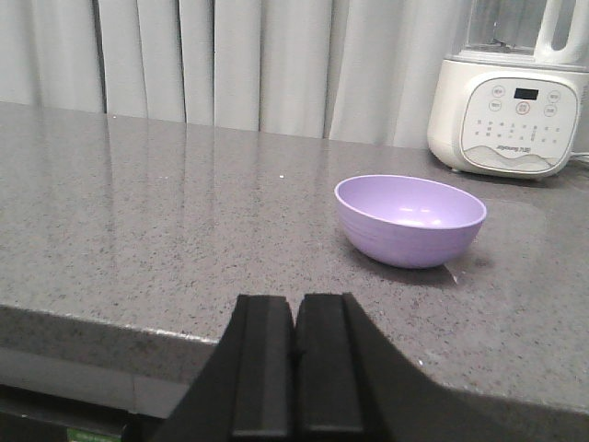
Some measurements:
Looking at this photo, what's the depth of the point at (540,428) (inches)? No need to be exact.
approx. 11 inches
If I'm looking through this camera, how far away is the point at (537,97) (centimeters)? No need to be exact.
approx. 62 centimeters
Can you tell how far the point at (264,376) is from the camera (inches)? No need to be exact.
approx. 3 inches
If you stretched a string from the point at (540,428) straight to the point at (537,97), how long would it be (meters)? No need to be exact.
approx. 0.48 meters
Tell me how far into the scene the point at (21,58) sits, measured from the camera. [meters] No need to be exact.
approx. 0.96 meters
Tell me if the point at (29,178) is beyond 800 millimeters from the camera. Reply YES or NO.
NO
